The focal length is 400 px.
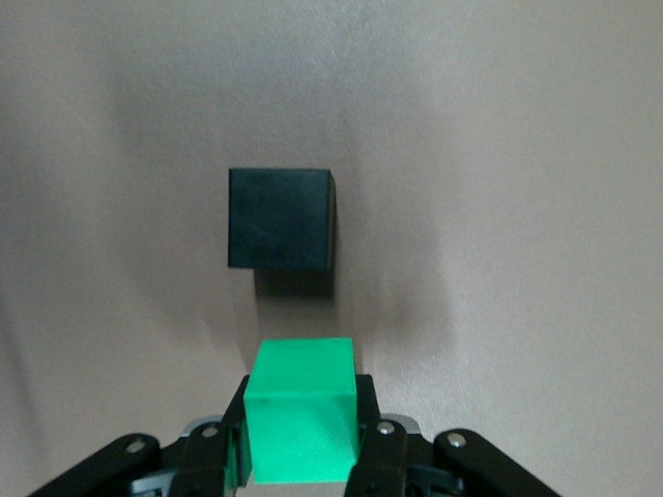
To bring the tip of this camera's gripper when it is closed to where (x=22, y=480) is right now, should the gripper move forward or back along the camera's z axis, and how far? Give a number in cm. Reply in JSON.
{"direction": "forward", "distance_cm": 2.0}

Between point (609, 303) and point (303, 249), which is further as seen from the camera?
point (609, 303)

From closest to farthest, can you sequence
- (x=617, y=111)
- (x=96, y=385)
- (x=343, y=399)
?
(x=343, y=399), (x=617, y=111), (x=96, y=385)

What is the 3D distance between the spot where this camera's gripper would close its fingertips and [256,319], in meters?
0.04

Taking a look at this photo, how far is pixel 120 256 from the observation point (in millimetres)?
174

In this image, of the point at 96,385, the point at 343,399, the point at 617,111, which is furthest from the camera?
the point at 96,385

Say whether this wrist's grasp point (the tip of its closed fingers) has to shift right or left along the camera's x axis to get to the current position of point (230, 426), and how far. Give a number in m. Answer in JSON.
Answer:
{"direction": "left", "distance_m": 0.020}

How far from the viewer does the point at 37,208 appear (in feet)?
0.57

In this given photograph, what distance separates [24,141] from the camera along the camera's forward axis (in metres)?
0.17

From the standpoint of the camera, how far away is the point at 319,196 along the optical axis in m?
0.13

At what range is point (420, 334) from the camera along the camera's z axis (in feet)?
0.56

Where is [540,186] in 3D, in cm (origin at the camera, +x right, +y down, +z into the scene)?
(8.4, -2.6, 16.2)

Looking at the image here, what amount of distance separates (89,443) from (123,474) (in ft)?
0.35

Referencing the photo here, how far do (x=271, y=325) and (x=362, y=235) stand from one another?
54mm

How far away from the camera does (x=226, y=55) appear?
166mm

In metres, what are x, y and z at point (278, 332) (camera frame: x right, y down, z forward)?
(-0.024, 0.035, 0.172)

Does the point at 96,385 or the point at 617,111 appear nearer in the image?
the point at 617,111

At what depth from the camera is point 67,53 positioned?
0.555 feet

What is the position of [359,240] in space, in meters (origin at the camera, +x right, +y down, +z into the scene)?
(0.011, -0.004, 0.168)

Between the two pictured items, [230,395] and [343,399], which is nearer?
[343,399]

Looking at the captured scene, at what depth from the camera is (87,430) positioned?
180 mm

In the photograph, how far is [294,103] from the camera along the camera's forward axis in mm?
165

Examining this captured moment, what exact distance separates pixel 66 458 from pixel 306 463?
0.429 ft

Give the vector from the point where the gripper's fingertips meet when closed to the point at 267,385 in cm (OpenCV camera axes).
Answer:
(-1.0, -1.7, -3.8)

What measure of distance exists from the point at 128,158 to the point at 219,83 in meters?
0.05

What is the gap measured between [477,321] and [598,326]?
0.05m

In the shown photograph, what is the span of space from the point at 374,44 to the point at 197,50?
0.242 feet
